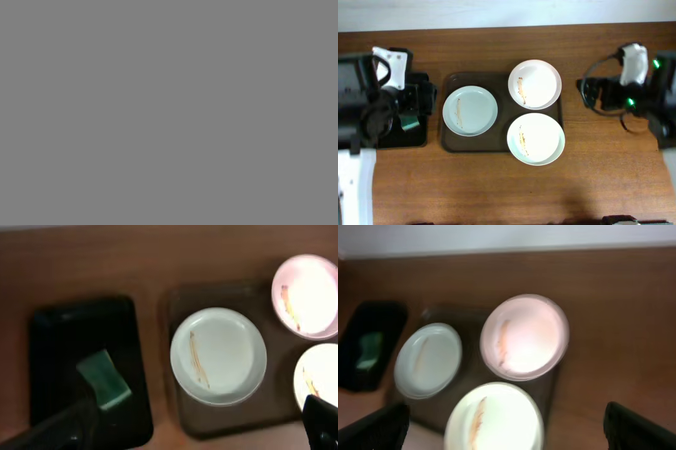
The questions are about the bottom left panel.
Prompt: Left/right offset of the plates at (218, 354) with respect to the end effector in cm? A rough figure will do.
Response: 4 cm right

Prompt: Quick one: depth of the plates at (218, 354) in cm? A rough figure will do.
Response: 43 cm

